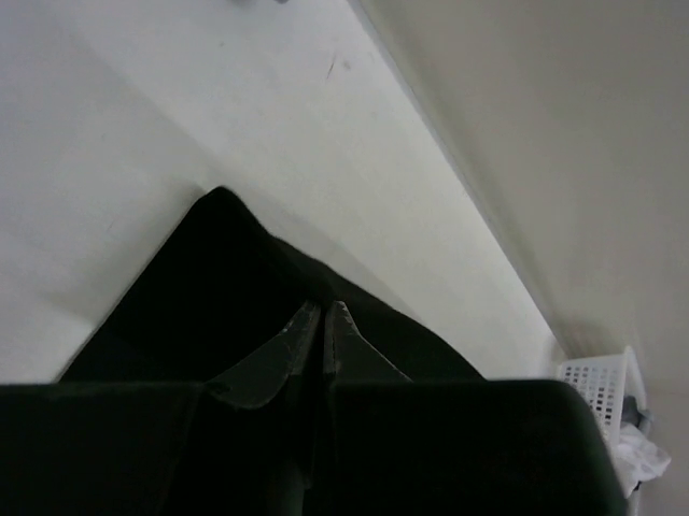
the depth at pixel (276, 495)?
It's roughly 6.4 centimeters from the lens.

Find the depth of pixel (293, 48).
Around 30.5 centimeters.

i need the depth for pixel (605, 118)
Approximately 37.6 centimeters.

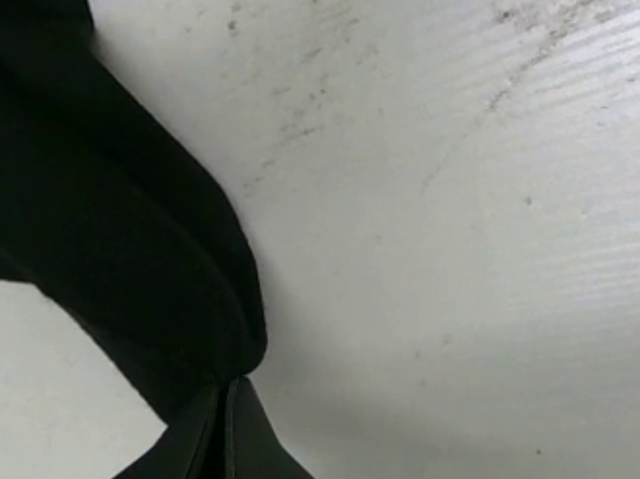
the depth at pixel (256, 237)?
It's roughly 20.3 centimeters from the lens.

Find the depth of pixel (4, 365).
Around 23.7 centimeters.

i need the depth for pixel (350, 280)
Approximately 19.4 centimeters.

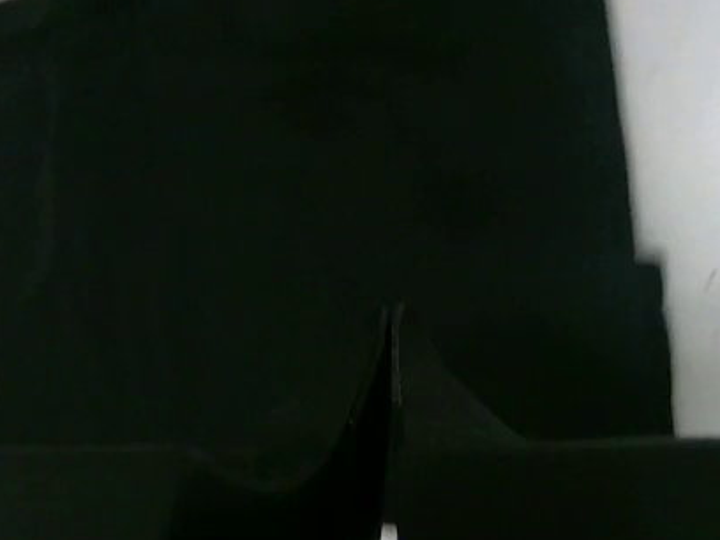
the depth at pixel (15, 124)?
It's roughly 45.4 centimeters from the lens.

Find the depth of pixel (159, 182).
Around 37.0 centimeters.

i need the depth for pixel (465, 288)
Approximately 26.6 centimeters.

